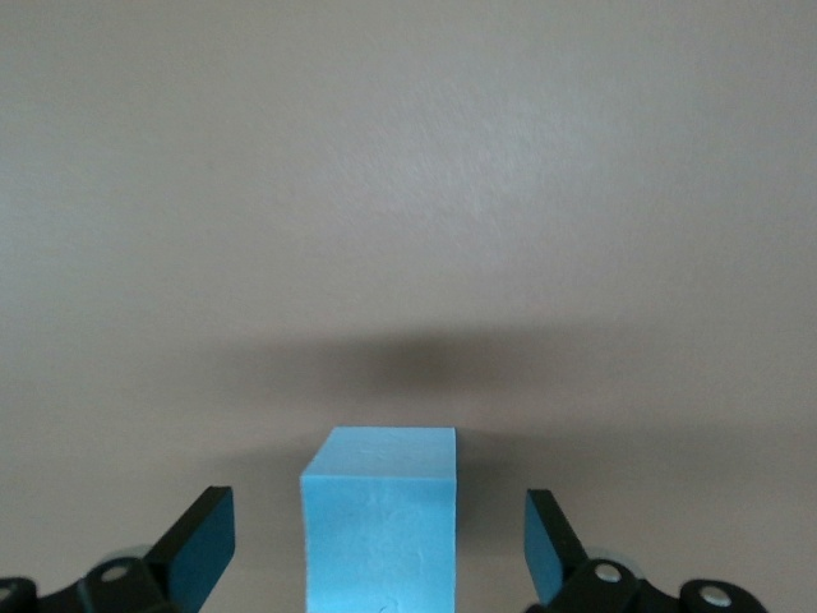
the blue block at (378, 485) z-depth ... 6.8 in
